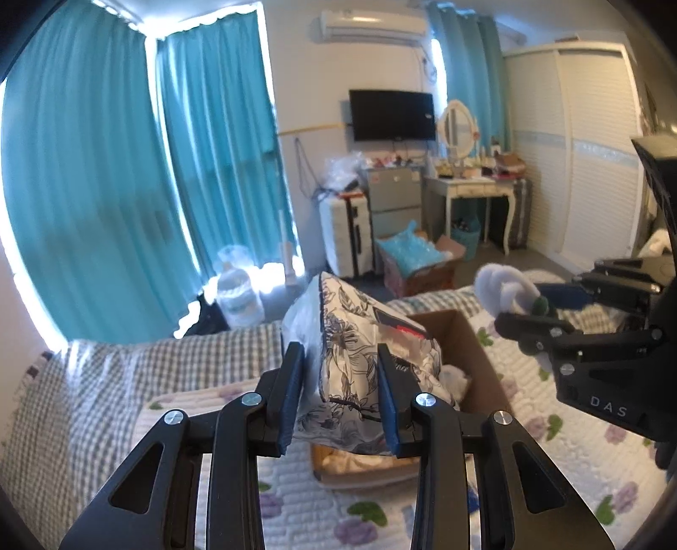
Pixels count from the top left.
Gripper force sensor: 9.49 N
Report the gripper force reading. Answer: The gripper force sensor reads 9.49 N.
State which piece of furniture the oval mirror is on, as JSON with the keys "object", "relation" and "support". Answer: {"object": "oval mirror", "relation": "on", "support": "dressing table"}
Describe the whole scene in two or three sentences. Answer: A black gripper holds a plastic-wrapped pack with a black-and-white floral print above a bed, where an open cardboard box sits on a floral quilt. Another black gripper on the right holds something white and fluffy-looking. Behind the bed are teal curtains, a wall-mounted screen, an air conditioner, a dressing table and a white wardrobe.
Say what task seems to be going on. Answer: The grippers seem to be moving items into or out of an open cardboard box on the bed.
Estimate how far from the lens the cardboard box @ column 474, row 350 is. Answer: approximately 0.30 m
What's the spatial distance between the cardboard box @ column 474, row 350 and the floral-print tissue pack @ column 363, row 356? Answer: approximately 0.27 m
